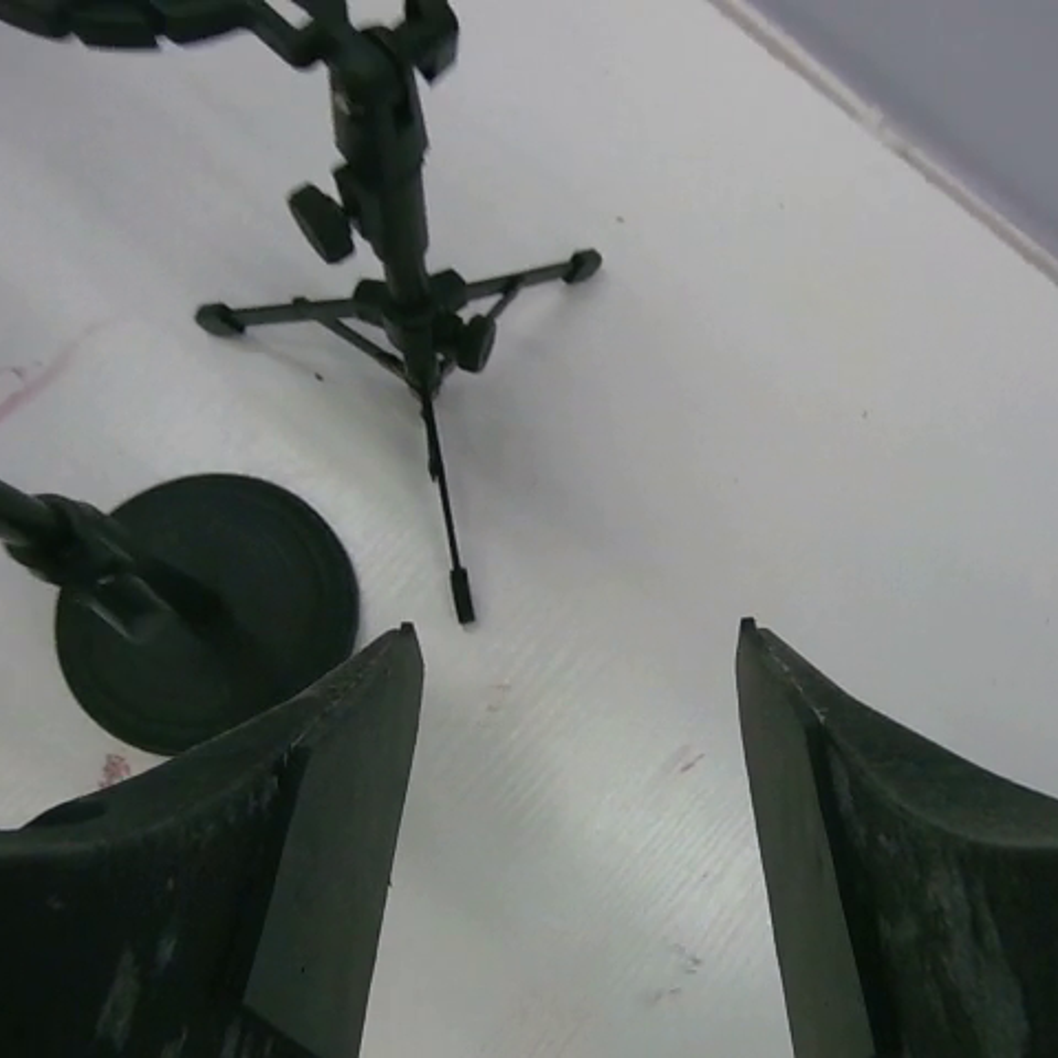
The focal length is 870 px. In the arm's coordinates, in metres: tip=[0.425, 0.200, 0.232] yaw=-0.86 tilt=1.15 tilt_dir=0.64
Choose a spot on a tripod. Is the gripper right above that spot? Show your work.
Tripod: pixel (375, 65)
Going straight down, the gripper lands at: (526, 727)
Gap right in the image ≈ -0.045 m
Gap up in the image ≈ 0.138 m
Image right, in the arm's axes = (cos(yaw), sin(yaw)) = (cos(-0.86), sin(-0.86)) = (0.652, -0.758)
Image up, in the arm's axes = (-sin(yaw), cos(yaw)) = (0.758, 0.652)
Move = gap right * image right + gap up * image up = -0.045 * (0.652, -0.758) + 0.138 * (0.758, 0.652) = (0.075, 0.124) m
Goal = tip + move = (0.425, 0.200) + (0.075, 0.124) = (0.500, 0.324) m
Distance to move = sqrt(0.075^2 + 0.124^2) = 0.145 m
Lined up (within 0.02 m)? 0.145 >= 0.02, so no
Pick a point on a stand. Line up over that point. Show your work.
Stand: pixel (208, 596)
Going straight down, the gripper lands at: (526, 727)
Gap right in the image ≈ -0.128 m
Gap up in the image ≈ 0.051 m
Image right, in the arm's axes = (cos(yaw), sin(yaw)) = (cos(-0.86), sin(-0.86)) = (0.652, -0.758)
Image up, in the arm's axes = (-sin(yaw), cos(yaw)) = (0.758, 0.652)
Move = gap right * image right + gap up * image up = -0.128 * (0.652, -0.758) + 0.051 * (0.758, 0.652) = (-0.045, 0.130) m
Goal = tip + move = (0.425, 0.200) + (-0.045, 0.130) = (0.380, 0.330) m
Distance to move = sqrt((-0.045)^2 + 0.130^2) = 0.138 m
Lined up already (within 0.02 m)? 0.138 >= 0.02, so no
